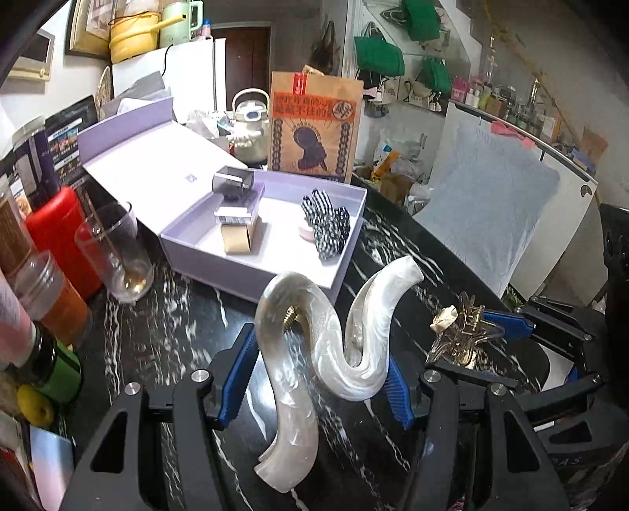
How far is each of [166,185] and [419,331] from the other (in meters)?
0.391

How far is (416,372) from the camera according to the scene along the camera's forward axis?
0.258 ft

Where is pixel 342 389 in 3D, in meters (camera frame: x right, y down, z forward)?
(0.011, 0.047, 0.082)

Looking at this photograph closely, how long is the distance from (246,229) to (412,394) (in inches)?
10.59

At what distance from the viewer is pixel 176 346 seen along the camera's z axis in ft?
0.710

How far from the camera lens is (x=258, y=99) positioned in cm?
49.1

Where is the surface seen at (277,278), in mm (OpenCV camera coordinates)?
(-14, 5, 91)

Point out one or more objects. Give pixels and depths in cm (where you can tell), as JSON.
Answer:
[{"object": "drinking glass", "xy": [114, 252]}, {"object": "brown paper bag", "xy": [315, 126], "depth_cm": 35.6}, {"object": "black marble table", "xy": [189, 326], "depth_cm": 23.6}, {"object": "perfume bottle", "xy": [233, 182], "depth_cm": 27.9}, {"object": "checked scrunchie", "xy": [326, 224], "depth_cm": 30.6}, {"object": "red canister", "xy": [59, 236]}]

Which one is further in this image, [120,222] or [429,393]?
[120,222]

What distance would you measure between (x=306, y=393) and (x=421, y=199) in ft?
5.649

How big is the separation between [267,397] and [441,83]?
2673mm

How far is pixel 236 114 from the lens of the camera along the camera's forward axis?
1.594 ft

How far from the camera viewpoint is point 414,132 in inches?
75.82

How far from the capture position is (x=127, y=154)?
27.7 cm

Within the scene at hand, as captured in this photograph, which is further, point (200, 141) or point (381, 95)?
point (381, 95)

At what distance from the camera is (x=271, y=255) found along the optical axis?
0.322 metres

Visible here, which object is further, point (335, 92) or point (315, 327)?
point (335, 92)

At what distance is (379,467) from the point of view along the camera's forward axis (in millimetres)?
146
